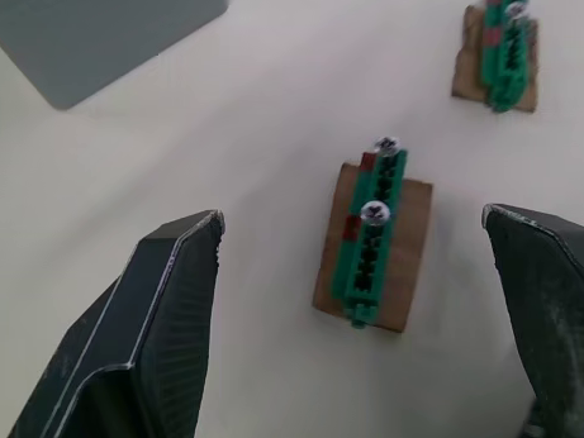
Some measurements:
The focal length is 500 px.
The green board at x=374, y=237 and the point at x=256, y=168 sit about 4 cm from each other.
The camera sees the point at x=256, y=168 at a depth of 15 cm.
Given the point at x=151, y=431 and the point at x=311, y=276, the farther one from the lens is the point at x=311, y=276.
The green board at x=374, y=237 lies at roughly 12 cm from the camera.
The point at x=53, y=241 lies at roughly 14 cm from the camera.
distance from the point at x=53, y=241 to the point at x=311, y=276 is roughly 7 cm
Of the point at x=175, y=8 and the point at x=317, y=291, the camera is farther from the point at x=175, y=8.
